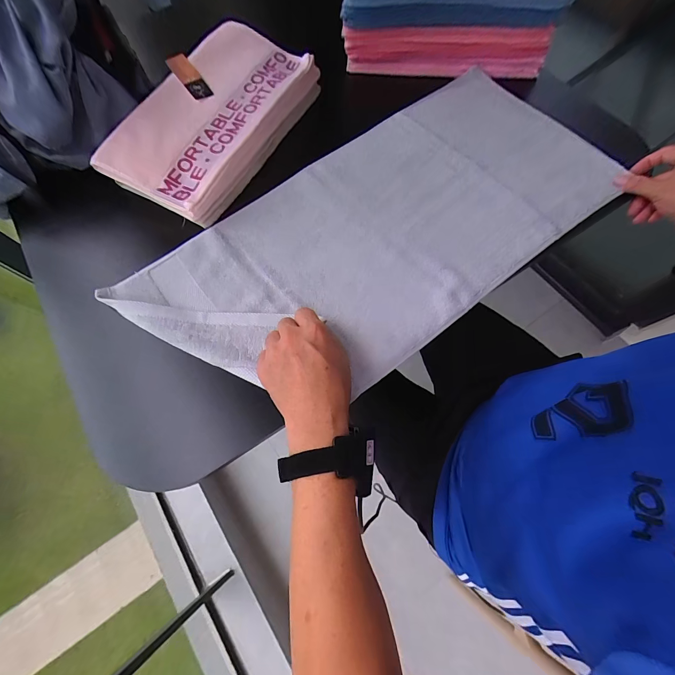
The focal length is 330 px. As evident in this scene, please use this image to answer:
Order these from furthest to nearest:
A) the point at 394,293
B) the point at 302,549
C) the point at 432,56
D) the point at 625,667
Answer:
the point at 432,56 → the point at 394,293 → the point at 302,549 → the point at 625,667

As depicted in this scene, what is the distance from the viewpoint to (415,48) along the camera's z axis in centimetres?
57.4

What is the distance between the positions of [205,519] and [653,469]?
1.01m

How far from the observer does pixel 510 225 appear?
47.2 centimetres

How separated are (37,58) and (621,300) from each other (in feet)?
5.15

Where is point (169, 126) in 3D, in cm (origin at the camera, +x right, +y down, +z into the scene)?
(-24.3, -30.6, 47.2)

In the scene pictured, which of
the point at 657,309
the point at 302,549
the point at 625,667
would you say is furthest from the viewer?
the point at 657,309

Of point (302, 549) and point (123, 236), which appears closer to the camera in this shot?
point (302, 549)

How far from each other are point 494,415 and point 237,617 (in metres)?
0.83

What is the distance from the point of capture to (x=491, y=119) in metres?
0.57

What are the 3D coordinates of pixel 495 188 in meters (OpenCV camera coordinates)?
(0.238, -0.224, 0.491)

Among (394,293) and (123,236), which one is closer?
(394,293)

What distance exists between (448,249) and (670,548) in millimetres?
371

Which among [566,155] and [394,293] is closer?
[394,293]

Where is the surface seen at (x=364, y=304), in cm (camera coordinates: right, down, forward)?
(3.6, -4.3, 42.9)

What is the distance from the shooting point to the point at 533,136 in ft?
1.78

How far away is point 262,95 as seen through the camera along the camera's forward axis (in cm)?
50.0

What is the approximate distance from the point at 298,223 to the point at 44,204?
1.457 feet

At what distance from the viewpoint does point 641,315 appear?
1.15 meters

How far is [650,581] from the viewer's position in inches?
6.30

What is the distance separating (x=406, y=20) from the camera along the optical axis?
0.52 metres

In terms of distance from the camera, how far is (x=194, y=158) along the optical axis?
464 mm

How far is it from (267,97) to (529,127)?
17.43 inches
